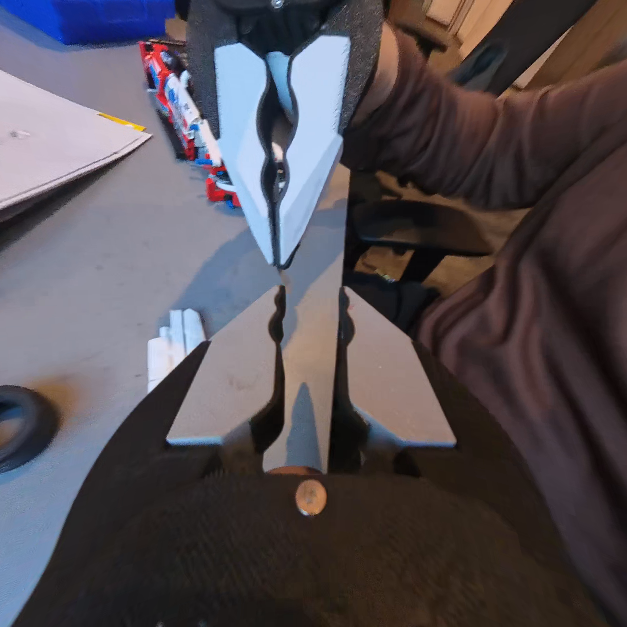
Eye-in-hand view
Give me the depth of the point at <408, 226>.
Depth: 0.381 m.
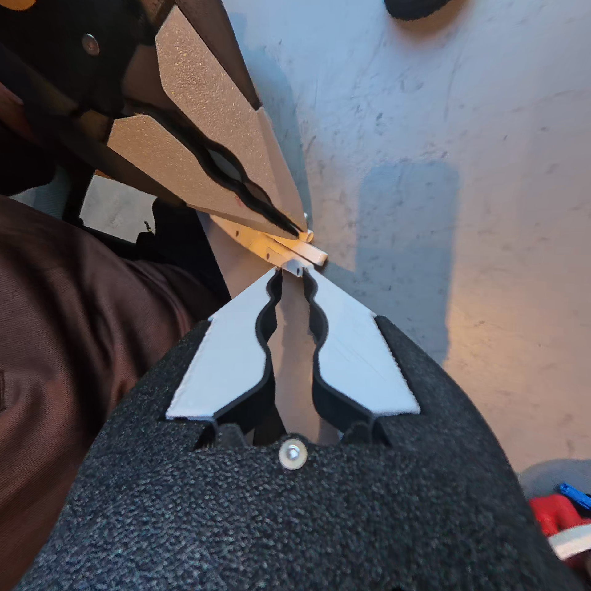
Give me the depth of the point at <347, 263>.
Depth: 0.150 m.
